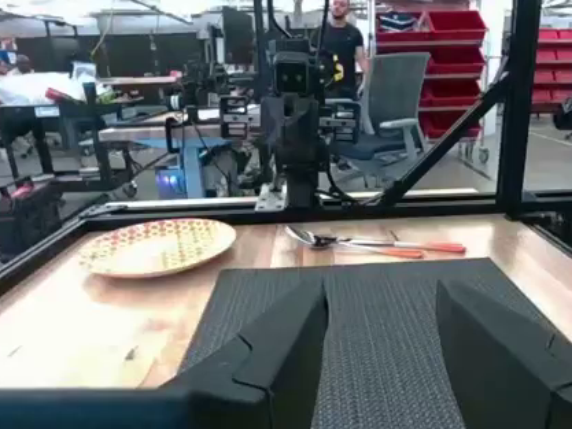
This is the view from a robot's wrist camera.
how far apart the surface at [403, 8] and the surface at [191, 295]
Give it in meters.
Roughly 4.817 meters.
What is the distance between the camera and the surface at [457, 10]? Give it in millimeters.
Depth: 4536 millimeters.
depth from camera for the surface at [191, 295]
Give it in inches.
Maybe 21.1 inches.
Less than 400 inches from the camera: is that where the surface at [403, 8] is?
yes
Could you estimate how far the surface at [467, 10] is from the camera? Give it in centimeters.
I'd say 451.0 centimeters.
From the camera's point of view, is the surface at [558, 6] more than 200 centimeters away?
yes
